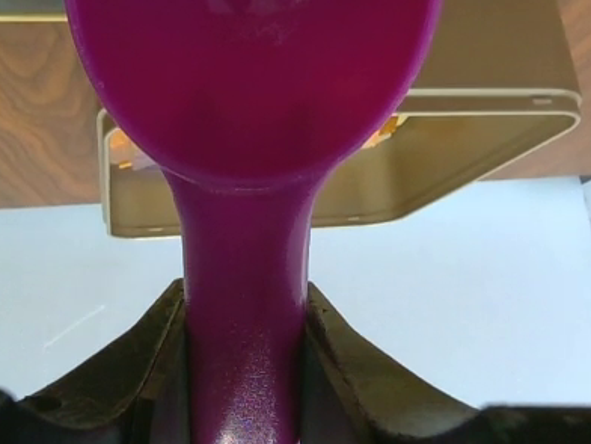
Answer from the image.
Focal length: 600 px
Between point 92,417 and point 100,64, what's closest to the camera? point 92,417
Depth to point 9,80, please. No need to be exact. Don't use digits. two hundred sixty-one millimetres
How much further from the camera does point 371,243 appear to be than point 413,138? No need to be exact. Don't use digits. two hundred twenty-six millimetres
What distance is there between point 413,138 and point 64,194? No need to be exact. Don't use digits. two hundred sixty millimetres
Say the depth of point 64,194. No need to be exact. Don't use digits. four hundred thirty-nine millimetres
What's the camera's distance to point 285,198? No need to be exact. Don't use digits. ninety-two millimetres
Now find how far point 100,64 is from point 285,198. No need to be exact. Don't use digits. thirty-four millimetres
